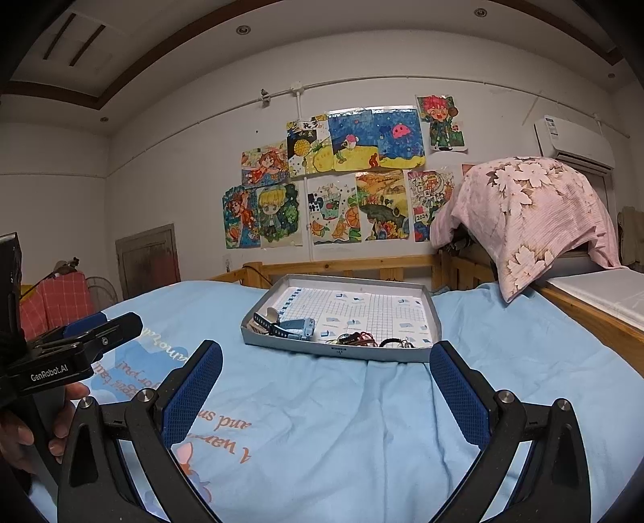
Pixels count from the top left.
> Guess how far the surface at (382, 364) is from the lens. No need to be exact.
Roughly 36cm.
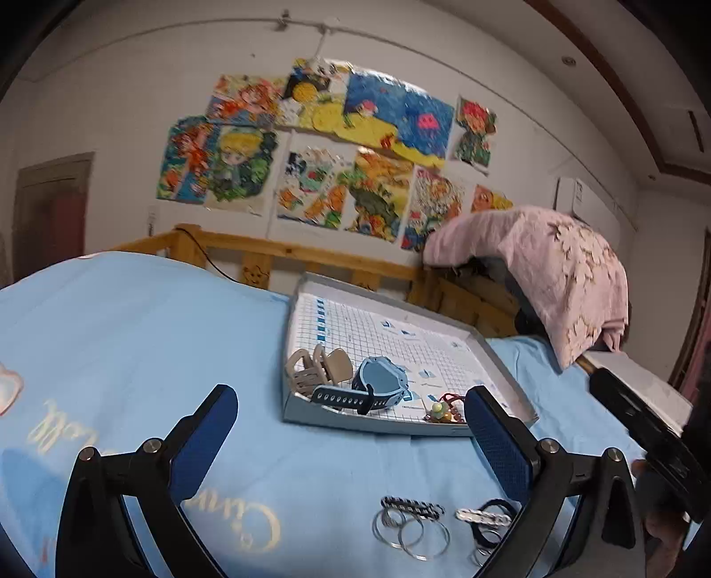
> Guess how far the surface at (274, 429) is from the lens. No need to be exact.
Roughly 22cm.
